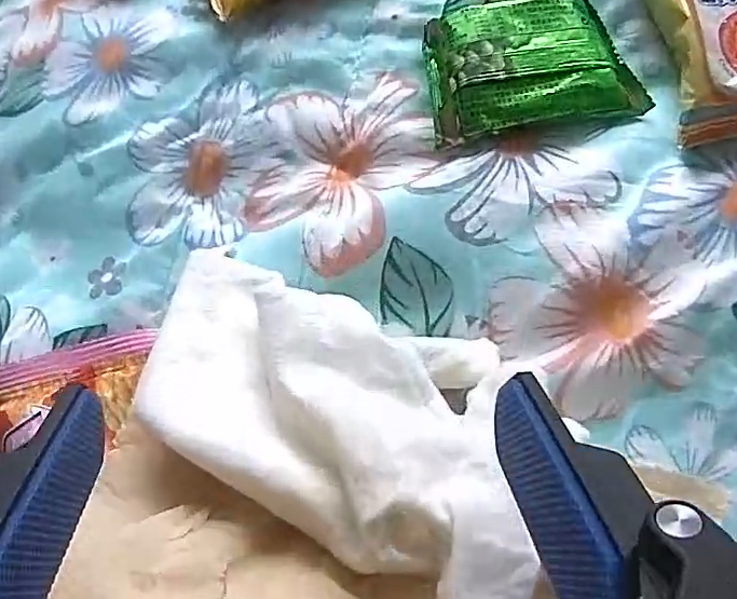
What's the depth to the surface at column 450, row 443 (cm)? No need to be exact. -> Close to 15 cm.
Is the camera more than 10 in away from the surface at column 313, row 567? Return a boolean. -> false
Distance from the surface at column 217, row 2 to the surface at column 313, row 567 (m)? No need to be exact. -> It's about 0.21 m.
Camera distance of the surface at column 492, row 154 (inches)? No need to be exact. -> Roughly 9 in from the viewpoint.
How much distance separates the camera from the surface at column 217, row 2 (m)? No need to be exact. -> 0.24 m.
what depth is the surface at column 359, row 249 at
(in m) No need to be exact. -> Roughly 0.22 m.
